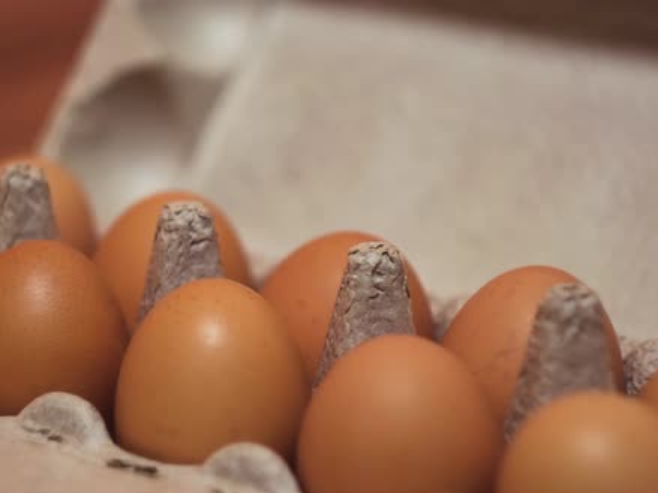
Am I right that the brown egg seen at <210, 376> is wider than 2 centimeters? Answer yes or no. yes
